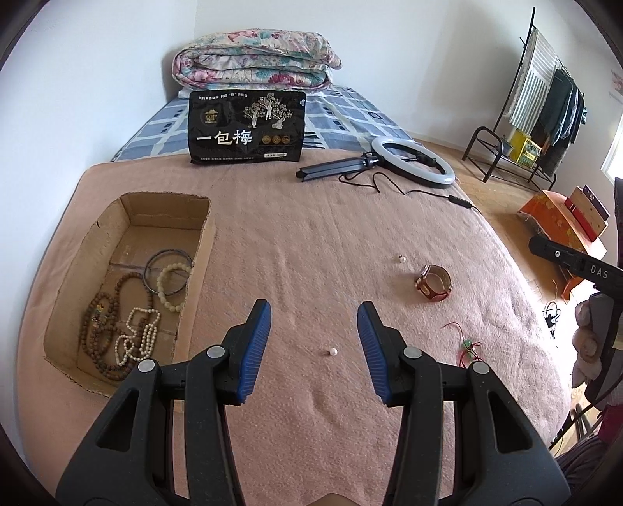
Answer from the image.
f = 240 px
Operator: Which is farther out, the folded floral quilt or point (346, 348)?
Robot: the folded floral quilt
Operator: Locate a cardboard box with one point.
Robot: (203, 249)
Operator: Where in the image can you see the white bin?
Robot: no white bin in view
Operator: What is the depth value of point (435, 191)? No need to be exact. Don't use digits.
Robot: fifty-two centimetres
Operator: So how far away from us is the black snack bag in this picture? No need to be exact. Don't use digits.
Robot: forty-two centimetres
Operator: Check whether the camera can see a red-strapped watch. Write 1 for yes and 0 for no.
Robot: 1
Operator: For this photo, is point (268, 438) or point (347, 232) closer to the camera?
Robot: point (268, 438)
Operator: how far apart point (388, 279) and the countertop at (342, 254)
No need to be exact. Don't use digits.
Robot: can't see any countertop
